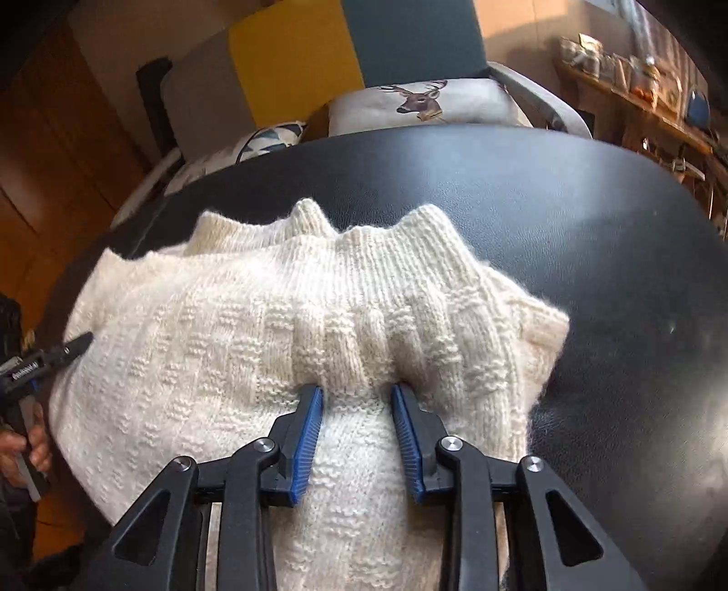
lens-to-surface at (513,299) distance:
10.9 centimetres
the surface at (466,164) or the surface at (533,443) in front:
the surface at (533,443)
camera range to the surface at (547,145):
22.5 centimetres
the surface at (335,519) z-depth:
7.8 centimetres
